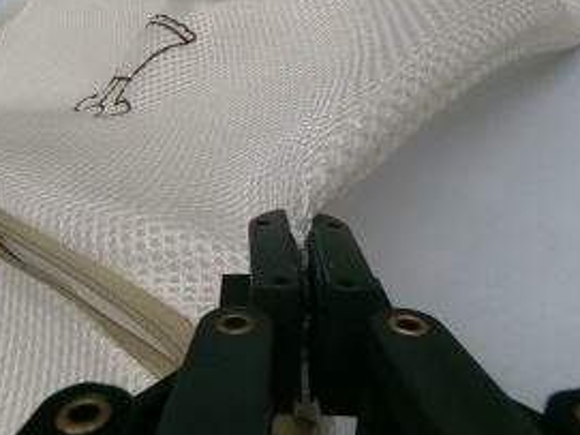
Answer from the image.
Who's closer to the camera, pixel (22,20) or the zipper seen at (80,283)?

The zipper seen at (80,283)

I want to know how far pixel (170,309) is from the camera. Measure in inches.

Approximately 4 inches

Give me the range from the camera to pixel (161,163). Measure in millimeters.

Approximately 205 millimeters

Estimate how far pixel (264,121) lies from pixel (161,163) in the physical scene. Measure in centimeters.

Approximately 5 centimeters

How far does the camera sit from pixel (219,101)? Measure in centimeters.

Approximately 23 centimeters

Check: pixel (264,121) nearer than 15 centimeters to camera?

No

